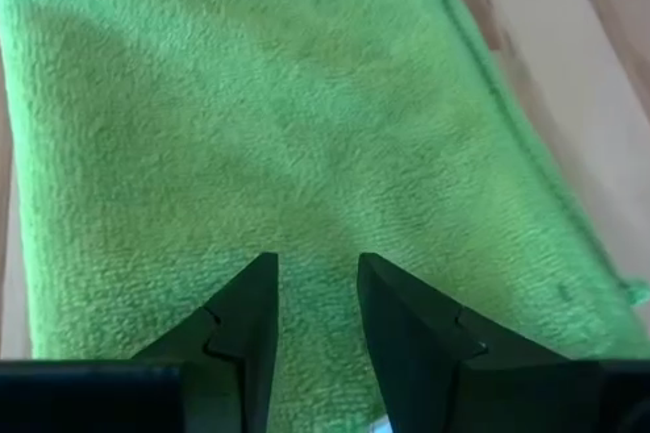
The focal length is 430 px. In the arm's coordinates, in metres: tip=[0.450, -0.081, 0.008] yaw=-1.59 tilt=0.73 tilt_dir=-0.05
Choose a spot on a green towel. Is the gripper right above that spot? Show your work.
Green towel: pixel (263, 108)
Where the gripper would land: (321, 281)
Error right in the picture ~ -0.017 m
Error up in the picture ~ 0.056 m
Picture right, in the arm's axes = (cos(yaw), sin(yaw)) = (cos(-1.59), sin(-1.59)) = (-0.019, -1.000)
Picture up, in the arm's axes = (-sin(yaw), cos(yaw)) = (1.000, -0.019)
Move = error right * picture right + error up * picture up = -0.017 * (-0.019, -1.000) + 0.056 * (1.000, -0.019) = (0.056, 0.016) m
Goal = tip + move = (0.450, -0.081) + (0.056, 0.016) = (0.506, -0.065) m
Length of the move = sqrt(0.056**2 + 0.016**2) = 0.058 m
Lined up (within 0.02 m)? 0.058 >= 0.02, so no
